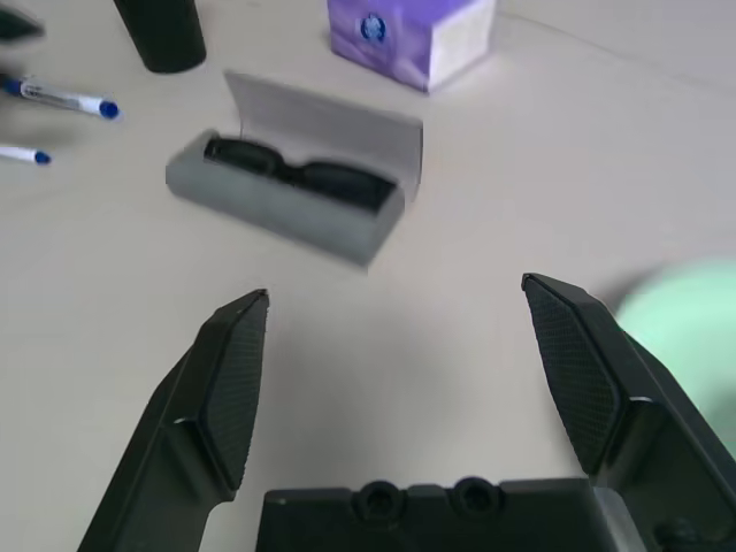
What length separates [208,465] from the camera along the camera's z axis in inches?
3.34

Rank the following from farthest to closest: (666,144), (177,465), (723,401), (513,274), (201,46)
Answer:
(201,46) > (666,144) > (513,274) > (723,401) > (177,465)

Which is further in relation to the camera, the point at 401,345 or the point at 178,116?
the point at 178,116

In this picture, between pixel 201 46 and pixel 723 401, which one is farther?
pixel 201 46

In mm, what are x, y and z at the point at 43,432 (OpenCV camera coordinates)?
(-156, 78, 218)

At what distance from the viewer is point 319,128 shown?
1.017 ft

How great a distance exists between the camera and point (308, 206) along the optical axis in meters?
0.272

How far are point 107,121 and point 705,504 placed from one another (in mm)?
447

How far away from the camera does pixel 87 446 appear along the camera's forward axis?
0.213 m

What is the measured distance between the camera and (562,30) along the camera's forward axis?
0.450 meters

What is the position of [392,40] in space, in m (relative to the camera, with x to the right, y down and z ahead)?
(0.025, -0.192, 0.371)

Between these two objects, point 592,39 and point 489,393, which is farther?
point 592,39

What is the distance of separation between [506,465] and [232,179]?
22.6cm

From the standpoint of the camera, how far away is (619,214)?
0.973ft

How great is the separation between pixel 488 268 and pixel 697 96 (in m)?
0.273

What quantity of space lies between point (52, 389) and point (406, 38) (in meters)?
0.343

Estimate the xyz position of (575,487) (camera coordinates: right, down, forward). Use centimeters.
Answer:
(2.9, 2.9, 6.1)

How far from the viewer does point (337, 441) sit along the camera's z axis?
0.696 feet

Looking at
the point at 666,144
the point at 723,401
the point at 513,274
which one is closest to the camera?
the point at 723,401

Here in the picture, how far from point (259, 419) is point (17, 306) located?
0.170 meters

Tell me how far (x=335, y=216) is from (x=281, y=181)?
0.165 feet

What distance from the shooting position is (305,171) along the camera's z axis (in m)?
0.293

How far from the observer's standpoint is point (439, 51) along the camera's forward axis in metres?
0.362
